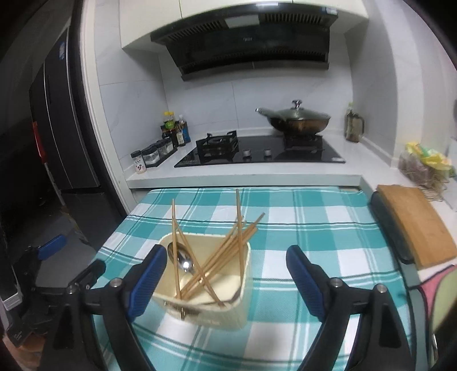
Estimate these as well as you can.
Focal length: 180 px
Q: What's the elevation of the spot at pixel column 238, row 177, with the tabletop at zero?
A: around 4.1 cm
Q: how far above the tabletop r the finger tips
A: around 22.9 cm
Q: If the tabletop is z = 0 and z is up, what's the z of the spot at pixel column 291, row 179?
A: around 3.1 cm
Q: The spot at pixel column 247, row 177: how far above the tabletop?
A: around 4.1 cm
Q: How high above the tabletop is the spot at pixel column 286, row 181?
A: around 2.5 cm
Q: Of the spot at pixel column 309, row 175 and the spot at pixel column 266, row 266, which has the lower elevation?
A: the spot at pixel column 266, row 266
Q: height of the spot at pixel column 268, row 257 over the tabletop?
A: around 0.0 cm
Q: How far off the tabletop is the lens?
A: around 33.0 cm
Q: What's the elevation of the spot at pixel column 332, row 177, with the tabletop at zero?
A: around 4.0 cm
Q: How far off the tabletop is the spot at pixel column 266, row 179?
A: around 3.2 cm
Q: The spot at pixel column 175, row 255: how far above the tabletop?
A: around 9.8 cm
